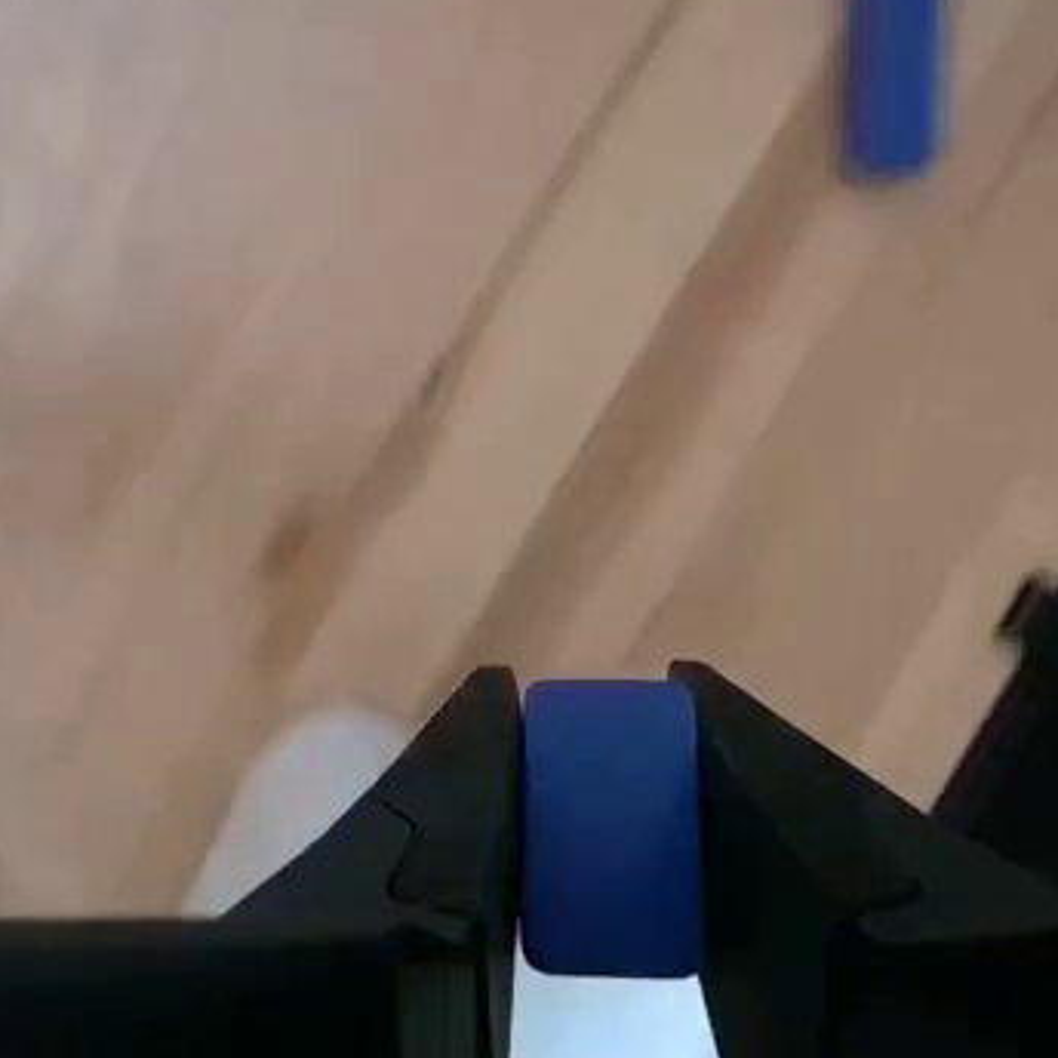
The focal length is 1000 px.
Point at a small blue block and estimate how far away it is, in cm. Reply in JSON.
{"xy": [610, 908], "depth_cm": 8.2}
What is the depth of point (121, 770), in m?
0.245
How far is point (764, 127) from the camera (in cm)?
27.3
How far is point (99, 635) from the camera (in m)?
0.238
